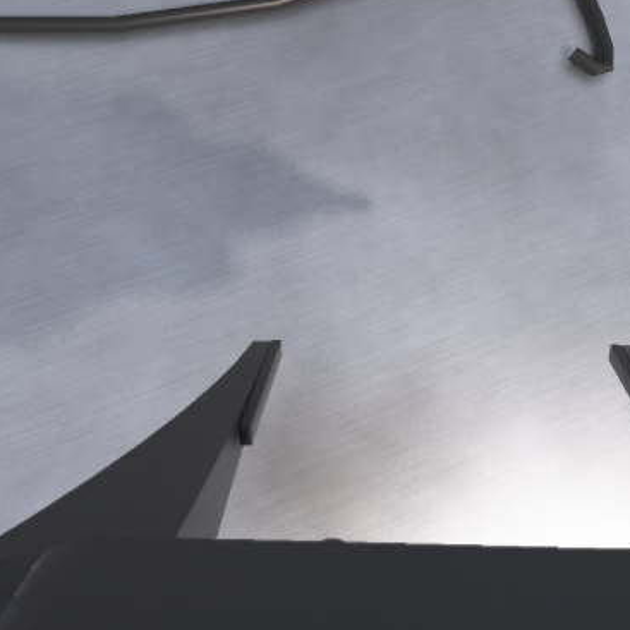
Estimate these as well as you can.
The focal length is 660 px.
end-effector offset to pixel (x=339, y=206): left 3.2 centimetres / up 0.6 centimetres / forward 8.7 centimetres
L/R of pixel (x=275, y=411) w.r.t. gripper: left
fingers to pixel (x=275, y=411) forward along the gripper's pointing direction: 4.6 centimetres
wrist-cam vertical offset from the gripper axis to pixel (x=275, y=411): down 5.0 centimetres
